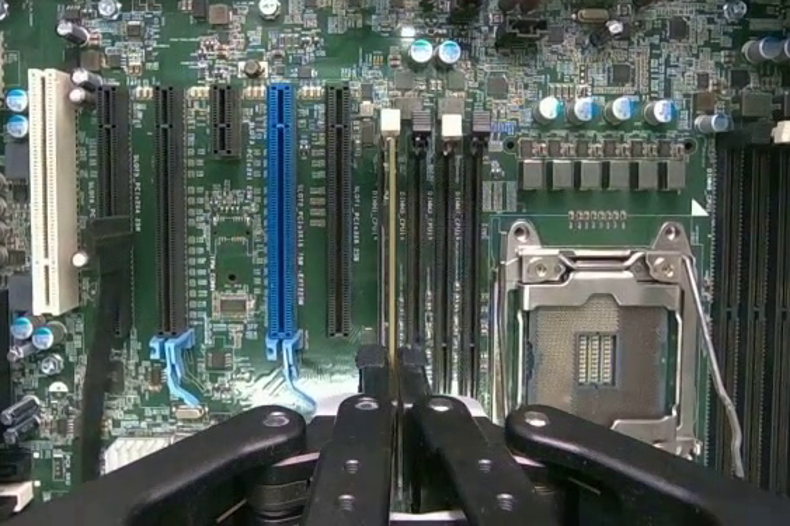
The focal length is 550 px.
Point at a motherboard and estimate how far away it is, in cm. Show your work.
Position in the image: (296, 171)
Edges: (4, 237), (716, 203)
Size in the image = √((716 − 4)² + (237 − 203)²) = 713 px
True size ≈ 26.5 cm
Depth = focal length × true size ÷ size in the image = 550 × 26.5 ÷ 713 = 20.4 cm
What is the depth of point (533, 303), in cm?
19.9
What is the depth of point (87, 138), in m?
0.202
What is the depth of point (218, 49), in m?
0.201
